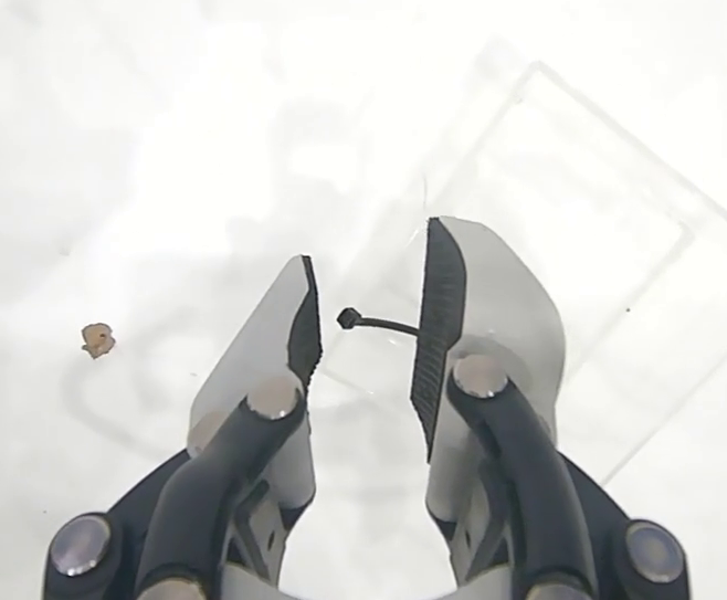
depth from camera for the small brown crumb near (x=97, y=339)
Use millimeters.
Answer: approximately 194 millimeters
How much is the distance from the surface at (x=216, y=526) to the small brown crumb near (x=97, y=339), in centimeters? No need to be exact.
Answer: approximately 14 centimeters
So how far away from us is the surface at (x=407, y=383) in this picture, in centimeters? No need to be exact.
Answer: approximately 20 centimeters
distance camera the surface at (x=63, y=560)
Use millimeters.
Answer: approximately 74 millimeters
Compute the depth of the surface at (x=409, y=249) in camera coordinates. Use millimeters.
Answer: approximately 179 millimeters
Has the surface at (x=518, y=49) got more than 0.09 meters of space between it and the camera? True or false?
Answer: true
